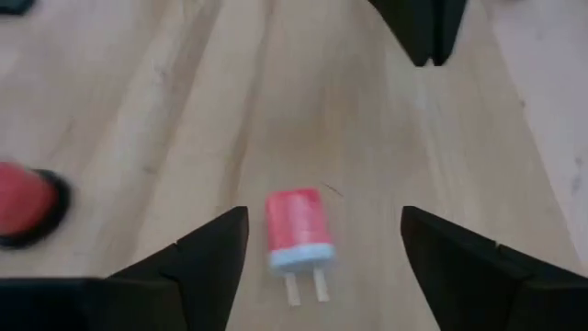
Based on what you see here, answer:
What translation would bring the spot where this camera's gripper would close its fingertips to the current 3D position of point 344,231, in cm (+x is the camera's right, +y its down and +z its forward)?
(1.6, 1.6, 5.0)

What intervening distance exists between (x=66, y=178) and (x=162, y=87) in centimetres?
8.3

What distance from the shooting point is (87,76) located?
0.706 ft

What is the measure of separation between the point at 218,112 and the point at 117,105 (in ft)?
0.230

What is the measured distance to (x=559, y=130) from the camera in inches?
7.66

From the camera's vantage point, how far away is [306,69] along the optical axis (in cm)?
22.1

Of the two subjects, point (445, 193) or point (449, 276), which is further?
point (445, 193)

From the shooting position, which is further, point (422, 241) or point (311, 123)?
point (311, 123)

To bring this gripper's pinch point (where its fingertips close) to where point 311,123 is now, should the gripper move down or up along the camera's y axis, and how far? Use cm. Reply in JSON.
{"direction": "up", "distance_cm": 4.7}

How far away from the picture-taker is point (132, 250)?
0.153 metres

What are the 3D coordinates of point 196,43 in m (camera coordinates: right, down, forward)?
(-0.078, -0.097, 0.235)

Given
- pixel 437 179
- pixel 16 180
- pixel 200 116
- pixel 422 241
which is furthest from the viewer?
pixel 200 116

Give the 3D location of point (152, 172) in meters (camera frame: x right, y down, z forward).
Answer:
(-0.084, 0.003, 0.176)

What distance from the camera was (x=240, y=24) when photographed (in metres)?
0.247

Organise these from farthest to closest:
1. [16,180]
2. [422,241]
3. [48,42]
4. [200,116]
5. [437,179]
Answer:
1. [48,42]
2. [200,116]
3. [437,179]
4. [16,180]
5. [422,241]

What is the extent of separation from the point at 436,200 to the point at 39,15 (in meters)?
0.341

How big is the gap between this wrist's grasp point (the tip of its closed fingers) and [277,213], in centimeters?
3.2

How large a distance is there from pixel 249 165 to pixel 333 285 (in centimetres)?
8.2

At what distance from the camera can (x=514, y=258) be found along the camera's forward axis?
6.6cm

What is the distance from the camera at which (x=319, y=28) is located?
0.807 feet

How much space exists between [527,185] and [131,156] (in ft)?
0.780

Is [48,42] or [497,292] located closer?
[497,292]

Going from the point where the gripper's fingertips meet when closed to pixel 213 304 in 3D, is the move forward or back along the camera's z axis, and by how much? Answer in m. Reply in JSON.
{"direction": "back", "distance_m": 0.034}

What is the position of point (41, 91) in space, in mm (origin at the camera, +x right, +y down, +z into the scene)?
(-178, -53, 207)

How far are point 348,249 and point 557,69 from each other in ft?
0.713

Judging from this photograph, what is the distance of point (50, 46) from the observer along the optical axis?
0.231 m

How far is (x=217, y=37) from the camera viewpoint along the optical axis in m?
0.239
